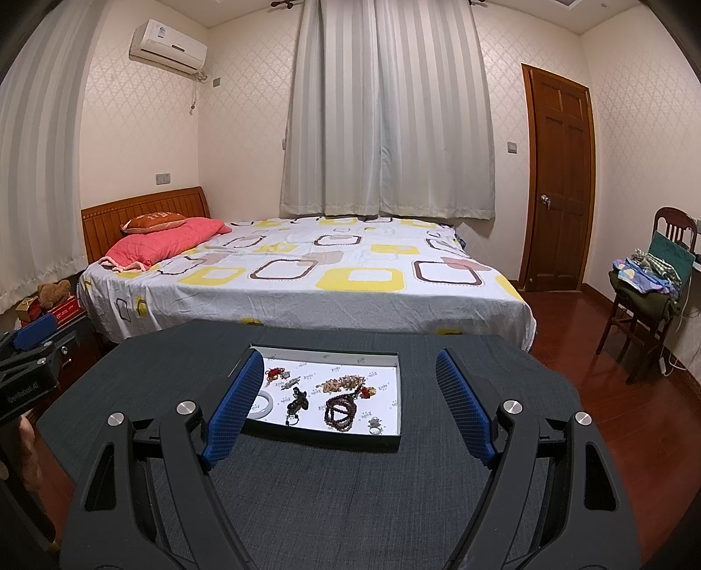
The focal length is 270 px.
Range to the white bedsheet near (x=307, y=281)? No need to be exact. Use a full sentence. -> The white bedsheet near (x=307, y=281) lies at roughly 83cm from the camera.
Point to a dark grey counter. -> (x=307, y=504)
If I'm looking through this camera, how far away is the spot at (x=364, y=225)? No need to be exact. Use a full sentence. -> In this image, the depth of the spot at (x=364, y=225) is roughly 178cm.
